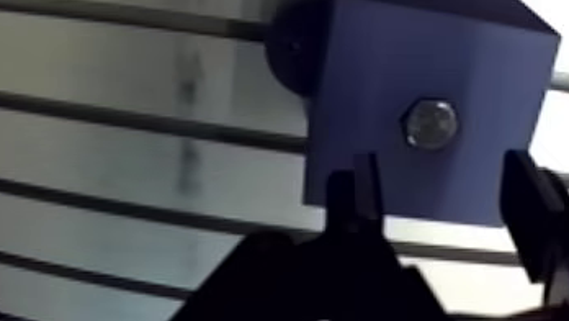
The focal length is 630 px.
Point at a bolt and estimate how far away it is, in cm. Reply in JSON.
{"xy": [429, 117], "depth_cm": 20.2}
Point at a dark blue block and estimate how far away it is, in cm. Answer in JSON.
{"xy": [437, 38], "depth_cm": 19.3}
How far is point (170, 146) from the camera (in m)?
0.287
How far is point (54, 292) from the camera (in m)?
0.326
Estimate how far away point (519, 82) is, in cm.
19.9
